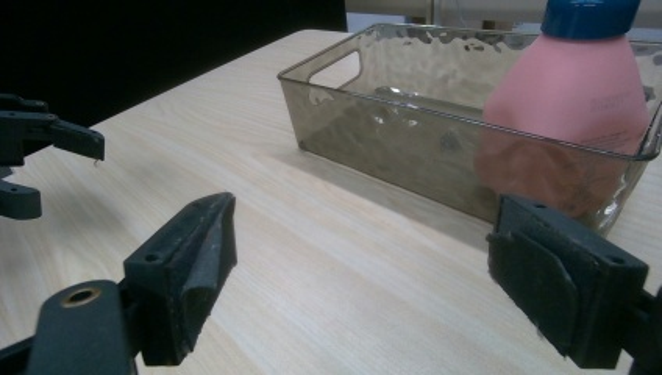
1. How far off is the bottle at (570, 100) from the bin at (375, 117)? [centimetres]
11.6 centimetres
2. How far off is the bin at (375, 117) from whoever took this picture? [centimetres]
24.4 centimetres
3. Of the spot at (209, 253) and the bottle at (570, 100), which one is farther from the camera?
The bottle at (570, 100)
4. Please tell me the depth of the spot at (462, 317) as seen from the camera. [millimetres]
188 millimetres
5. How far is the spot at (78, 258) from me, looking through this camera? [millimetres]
276 millimetres
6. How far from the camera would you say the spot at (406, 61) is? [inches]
14.8 inches
